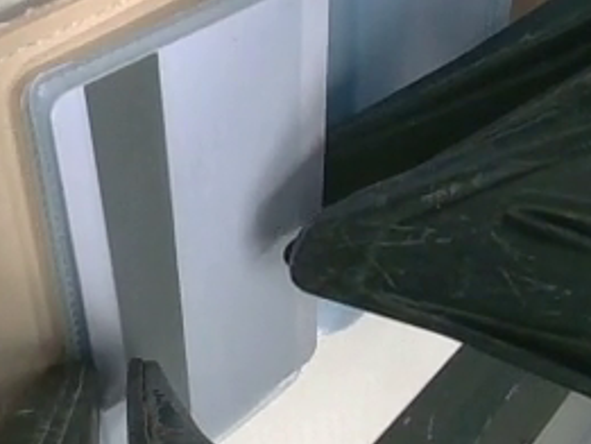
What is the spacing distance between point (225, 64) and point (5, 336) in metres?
0.054

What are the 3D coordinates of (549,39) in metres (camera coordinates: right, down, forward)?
(0.043, -0.031, 0.164)

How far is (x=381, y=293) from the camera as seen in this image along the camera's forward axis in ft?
0.511

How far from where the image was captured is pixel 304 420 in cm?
23.6

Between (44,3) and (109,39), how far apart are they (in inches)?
0.44

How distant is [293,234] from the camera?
170 millimetres

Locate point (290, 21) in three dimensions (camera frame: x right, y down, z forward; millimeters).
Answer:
(-1, -32, 147)

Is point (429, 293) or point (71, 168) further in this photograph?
point (429, 293)

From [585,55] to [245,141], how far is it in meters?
0.060

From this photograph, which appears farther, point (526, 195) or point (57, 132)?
point (526, 195)

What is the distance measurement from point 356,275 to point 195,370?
0.114 feet

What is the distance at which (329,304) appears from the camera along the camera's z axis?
7.84 inches

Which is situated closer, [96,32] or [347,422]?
[96,32]

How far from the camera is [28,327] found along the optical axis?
0.131m

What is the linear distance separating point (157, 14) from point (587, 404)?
441 mm

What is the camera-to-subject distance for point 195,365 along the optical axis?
0.162 meters

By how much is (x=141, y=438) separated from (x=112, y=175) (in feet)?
0.145

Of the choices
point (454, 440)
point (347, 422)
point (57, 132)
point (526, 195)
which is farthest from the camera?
point (454, 440)

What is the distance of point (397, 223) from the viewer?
151 mm

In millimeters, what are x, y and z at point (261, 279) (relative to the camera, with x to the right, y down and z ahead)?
(-7, 11, 167)

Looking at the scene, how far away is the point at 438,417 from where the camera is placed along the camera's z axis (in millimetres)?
324

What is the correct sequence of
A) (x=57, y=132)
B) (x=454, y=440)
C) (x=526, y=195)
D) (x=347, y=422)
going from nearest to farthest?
(x=57, y=132) → (x=526, y=195) → (x=347, y=422) → (x=454, y=440)

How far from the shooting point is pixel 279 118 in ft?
0.503
